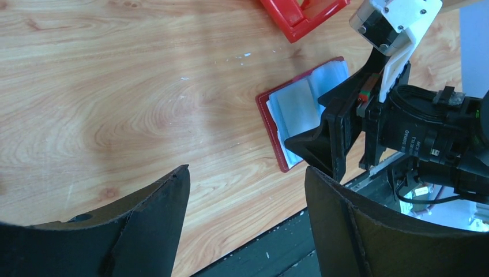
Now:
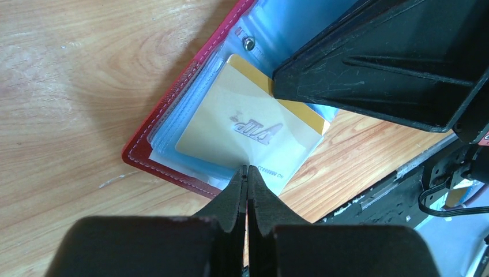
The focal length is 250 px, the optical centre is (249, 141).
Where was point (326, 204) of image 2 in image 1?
hidden
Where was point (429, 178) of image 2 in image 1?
[392, 177]
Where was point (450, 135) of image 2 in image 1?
[397, 152]
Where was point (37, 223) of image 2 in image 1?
[207, 160]
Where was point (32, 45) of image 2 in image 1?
[221, 86]
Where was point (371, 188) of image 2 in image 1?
[355, 179]
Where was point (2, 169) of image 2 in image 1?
[203, 132]
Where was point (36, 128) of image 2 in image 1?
[216, 116]
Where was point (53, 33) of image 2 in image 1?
[227, 83]
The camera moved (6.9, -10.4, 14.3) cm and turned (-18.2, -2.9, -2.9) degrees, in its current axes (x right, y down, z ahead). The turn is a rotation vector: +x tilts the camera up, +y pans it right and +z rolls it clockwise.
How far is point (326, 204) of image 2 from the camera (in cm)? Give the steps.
Same point in image 1: hidden, so can't triangulate
Estimated depth ≈ 22.0 cm
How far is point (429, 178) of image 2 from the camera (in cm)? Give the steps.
Same point in image 1: (392, 177)
Lens distortion: small
Without the rotation = (392, 177) rotated by (18.2, 2.9, 2.9) degrees = (409, 105)
Disparity in y = 105 - 178 = -73 px
Pixels from centre = 105 - 141 = -36 px
Depth = (focal length * move down - pixels from centre * move ahead) / disparity = (250 * (-10.4) - (-36) * 14.3) / (-73) = (-2600 - (-514.8)) / (-73) = -2085.2 / (-73) = 28.6 cm
